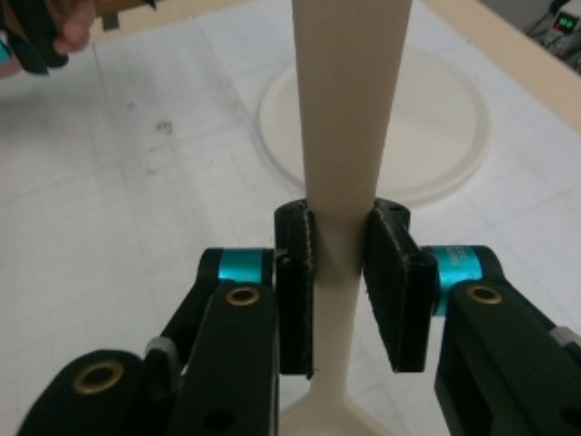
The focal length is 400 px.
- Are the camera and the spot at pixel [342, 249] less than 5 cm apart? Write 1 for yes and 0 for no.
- 0
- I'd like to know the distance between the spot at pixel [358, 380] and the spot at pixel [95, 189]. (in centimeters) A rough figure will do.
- 26 cm.
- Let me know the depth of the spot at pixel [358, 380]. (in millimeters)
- 243 mm.
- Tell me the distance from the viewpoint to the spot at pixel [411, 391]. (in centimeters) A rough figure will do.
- 24 cm.
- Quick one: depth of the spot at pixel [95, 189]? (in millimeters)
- 342 mm.
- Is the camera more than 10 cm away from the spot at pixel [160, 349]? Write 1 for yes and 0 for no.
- 0
